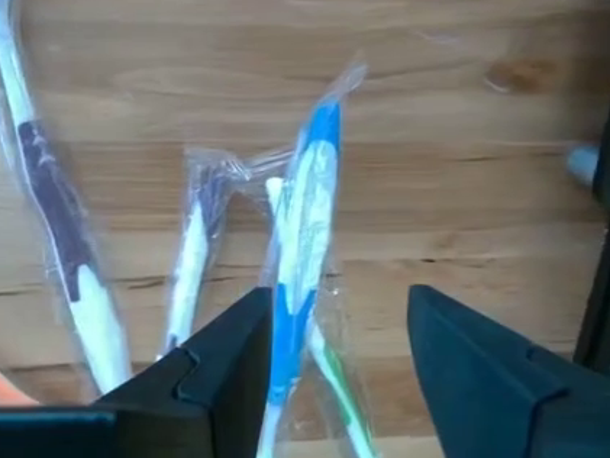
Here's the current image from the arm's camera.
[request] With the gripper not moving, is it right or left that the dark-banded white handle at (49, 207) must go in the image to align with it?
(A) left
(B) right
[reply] B
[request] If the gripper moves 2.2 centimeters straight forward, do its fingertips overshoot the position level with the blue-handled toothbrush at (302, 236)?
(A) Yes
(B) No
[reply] B
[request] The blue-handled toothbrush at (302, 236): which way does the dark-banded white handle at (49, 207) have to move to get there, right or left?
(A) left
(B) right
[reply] B
